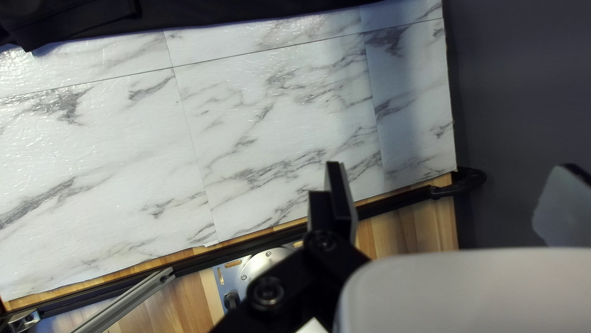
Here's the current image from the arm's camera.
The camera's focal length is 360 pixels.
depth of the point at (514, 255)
That's 0.080 m.
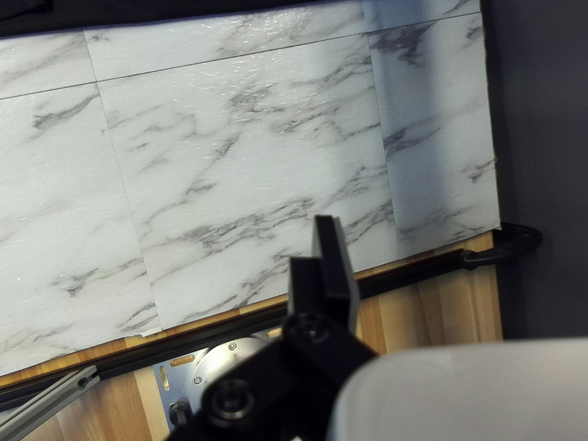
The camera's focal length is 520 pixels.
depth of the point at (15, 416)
That's 0.448 m.
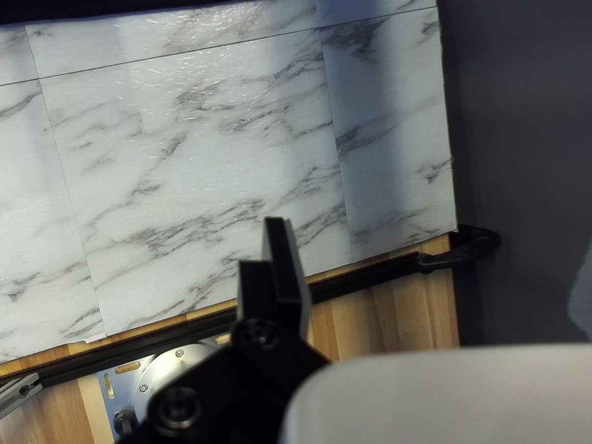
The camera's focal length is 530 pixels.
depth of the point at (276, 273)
That's 0.120 m.
